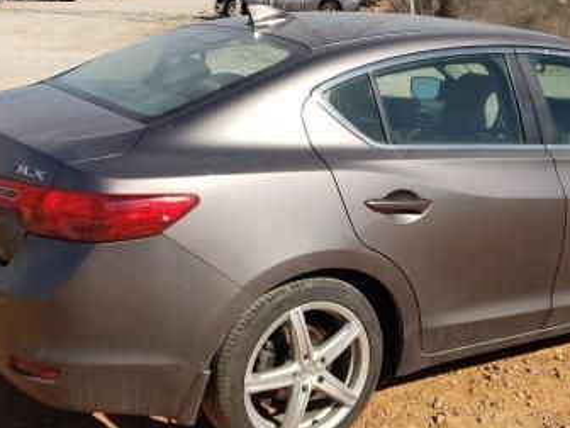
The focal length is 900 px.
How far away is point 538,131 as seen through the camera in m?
3.87

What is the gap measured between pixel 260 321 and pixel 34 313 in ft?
2.45

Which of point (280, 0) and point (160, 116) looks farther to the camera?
point (280, 0)

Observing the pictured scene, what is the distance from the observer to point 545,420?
382 cm

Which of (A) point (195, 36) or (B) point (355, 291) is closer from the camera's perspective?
(B) point (355, 291)

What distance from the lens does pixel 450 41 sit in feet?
12.4

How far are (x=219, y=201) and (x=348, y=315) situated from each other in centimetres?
71

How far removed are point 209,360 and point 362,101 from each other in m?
1.16

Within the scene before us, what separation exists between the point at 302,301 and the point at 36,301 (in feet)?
2.97

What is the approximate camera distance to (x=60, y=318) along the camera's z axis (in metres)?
2.98

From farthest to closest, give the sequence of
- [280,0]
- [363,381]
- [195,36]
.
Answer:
[280,0]
[195,36]
[363,381]

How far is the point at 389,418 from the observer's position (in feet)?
12.6

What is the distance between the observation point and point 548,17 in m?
28.7

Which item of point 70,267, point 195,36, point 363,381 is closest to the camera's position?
point 70,267

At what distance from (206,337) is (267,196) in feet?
1.72

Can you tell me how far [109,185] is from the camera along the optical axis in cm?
295

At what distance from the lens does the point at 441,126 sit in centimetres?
371

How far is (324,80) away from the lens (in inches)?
135

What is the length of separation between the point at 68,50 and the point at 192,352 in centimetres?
2165

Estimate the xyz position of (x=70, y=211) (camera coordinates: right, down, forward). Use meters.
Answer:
(-0.68, -0.01, 2.96)

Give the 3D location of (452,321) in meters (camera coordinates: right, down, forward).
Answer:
(0.69, 0.44, 3.67)

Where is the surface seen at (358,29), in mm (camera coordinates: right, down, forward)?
(317, -783, 3863)
